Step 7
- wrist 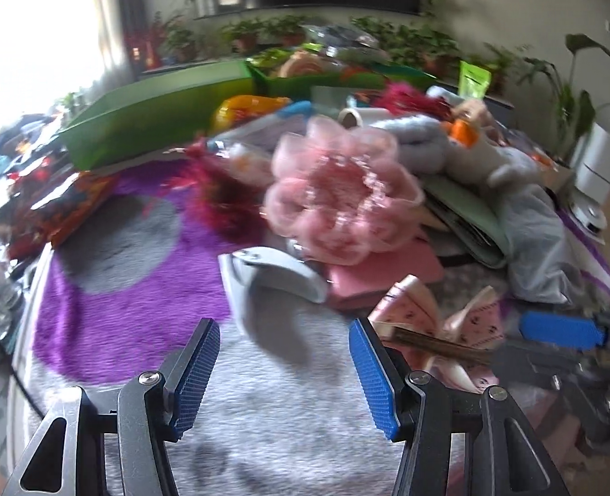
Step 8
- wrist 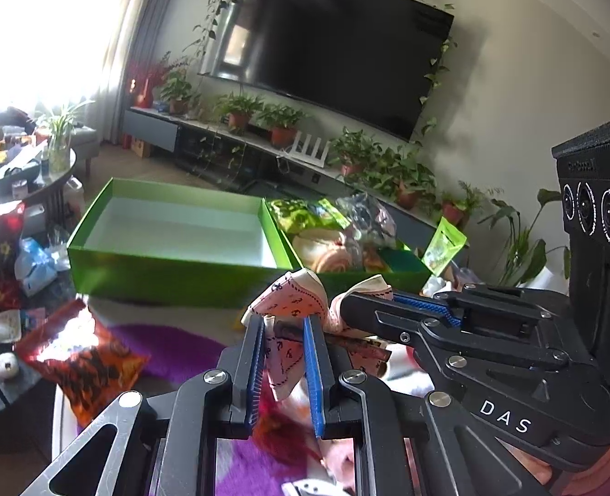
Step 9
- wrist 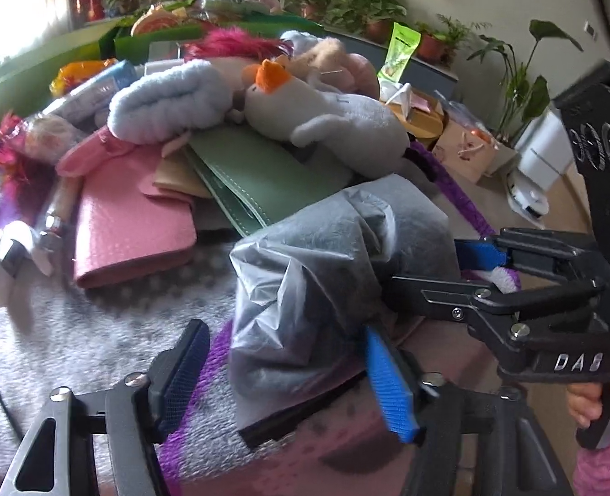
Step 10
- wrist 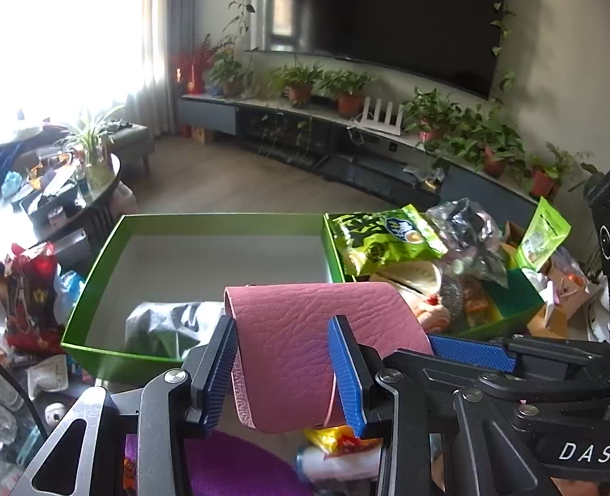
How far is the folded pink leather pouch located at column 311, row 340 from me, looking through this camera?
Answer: 12.0 centimeters
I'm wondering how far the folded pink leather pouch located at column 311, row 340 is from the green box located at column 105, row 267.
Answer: 27.6 centimeters
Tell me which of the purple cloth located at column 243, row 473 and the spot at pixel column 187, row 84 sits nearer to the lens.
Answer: the purple cloth located at column 243, row 473
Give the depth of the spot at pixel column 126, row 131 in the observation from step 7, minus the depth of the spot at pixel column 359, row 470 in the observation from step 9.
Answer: 14.3 centimeters
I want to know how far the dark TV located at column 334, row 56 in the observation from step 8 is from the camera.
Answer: 144.7 centimeters
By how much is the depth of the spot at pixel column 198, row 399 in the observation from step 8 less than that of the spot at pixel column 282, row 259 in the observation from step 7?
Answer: 9.4 centimeters
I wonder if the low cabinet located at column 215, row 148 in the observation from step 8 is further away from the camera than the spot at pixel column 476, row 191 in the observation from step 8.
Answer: yes
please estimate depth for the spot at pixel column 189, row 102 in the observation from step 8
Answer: 179.4 centimeters
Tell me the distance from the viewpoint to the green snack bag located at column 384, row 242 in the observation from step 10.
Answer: 29.5 centimeters
